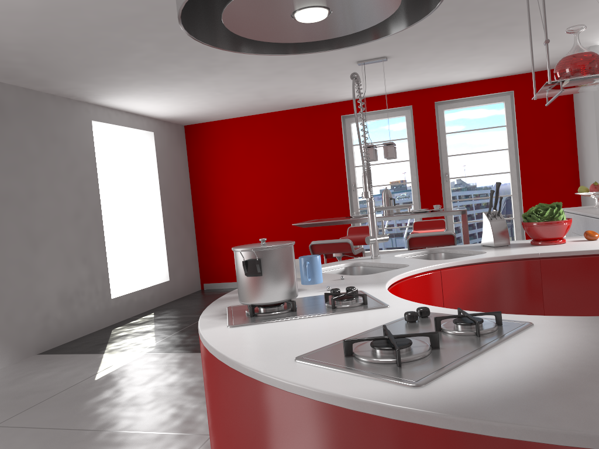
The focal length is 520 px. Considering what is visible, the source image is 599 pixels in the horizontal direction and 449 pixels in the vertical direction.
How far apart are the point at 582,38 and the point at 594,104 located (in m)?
0.78

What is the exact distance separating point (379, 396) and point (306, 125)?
6970 mm

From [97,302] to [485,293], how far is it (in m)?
4.78

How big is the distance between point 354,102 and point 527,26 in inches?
125

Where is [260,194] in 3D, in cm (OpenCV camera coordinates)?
(-59, -46, 784)

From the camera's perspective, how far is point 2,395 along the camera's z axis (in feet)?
12.6

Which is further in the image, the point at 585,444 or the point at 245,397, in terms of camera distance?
the point at 245,397

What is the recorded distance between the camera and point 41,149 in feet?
17.3

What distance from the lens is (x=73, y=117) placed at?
5.74 meters

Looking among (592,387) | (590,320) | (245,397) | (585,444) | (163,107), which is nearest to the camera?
(585,444)

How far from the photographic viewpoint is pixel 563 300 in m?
2.26

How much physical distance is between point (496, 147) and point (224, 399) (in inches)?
260

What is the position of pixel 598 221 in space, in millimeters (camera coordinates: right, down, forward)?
(2354, -25, 4090)

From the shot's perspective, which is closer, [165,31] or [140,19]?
[140,19]

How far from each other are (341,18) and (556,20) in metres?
4.14

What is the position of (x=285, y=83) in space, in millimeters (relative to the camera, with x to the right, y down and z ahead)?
(-165, -1628, 5979)

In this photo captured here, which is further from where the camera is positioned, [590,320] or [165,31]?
[165,31]

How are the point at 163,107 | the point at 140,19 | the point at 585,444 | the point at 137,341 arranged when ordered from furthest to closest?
1. the point at 163,107
2. the point at 137,341
3. the point at 140,19
4. the point at 585,444

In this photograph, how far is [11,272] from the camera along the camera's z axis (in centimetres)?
478

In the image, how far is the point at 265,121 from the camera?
7.75m

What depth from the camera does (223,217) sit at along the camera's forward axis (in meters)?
8.04

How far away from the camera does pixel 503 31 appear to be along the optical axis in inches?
189

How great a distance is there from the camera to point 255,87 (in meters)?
6.04
